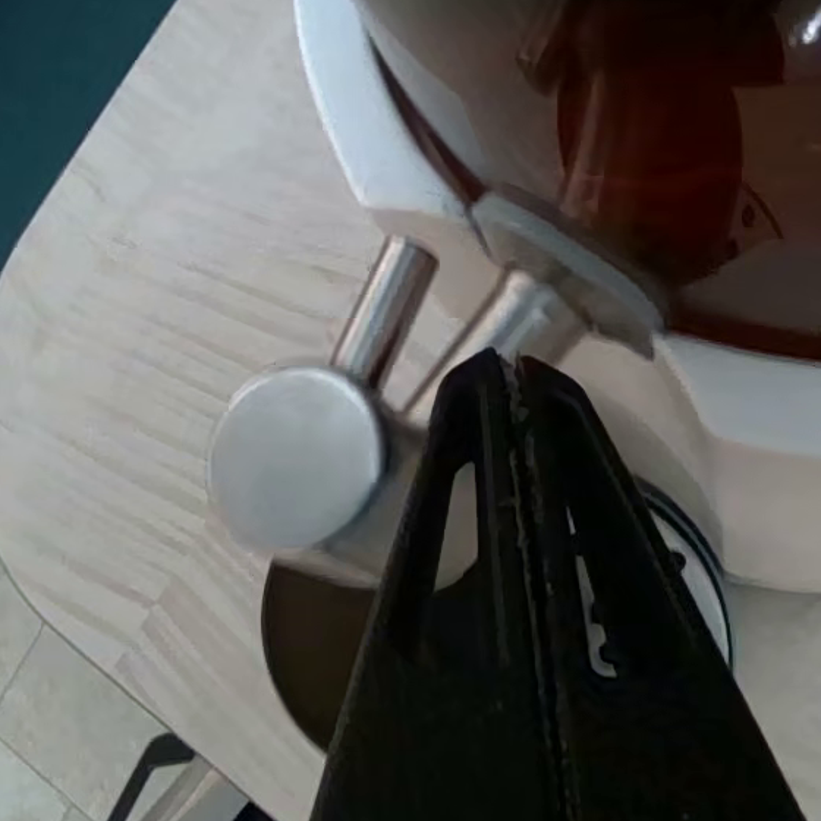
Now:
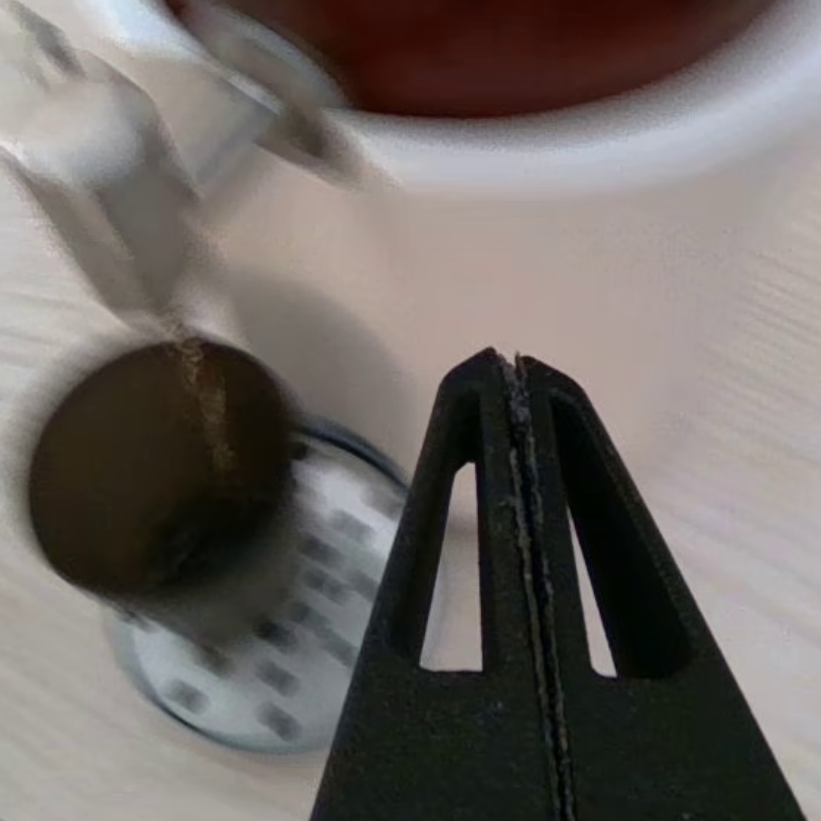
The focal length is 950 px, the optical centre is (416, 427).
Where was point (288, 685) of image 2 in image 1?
hidden
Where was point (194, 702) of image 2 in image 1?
hidden
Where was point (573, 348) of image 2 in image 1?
out of view
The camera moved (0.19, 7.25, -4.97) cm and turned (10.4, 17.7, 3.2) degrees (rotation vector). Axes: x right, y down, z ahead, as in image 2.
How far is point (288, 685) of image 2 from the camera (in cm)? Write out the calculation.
Same point in image 1: hidden, so can't triangulate
Estimated depth ≈ 32.7 cm
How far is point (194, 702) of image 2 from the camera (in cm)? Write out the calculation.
Same point in image 1: hidden, so can't triangulate
Estimated depth ≈ 32.6 cm
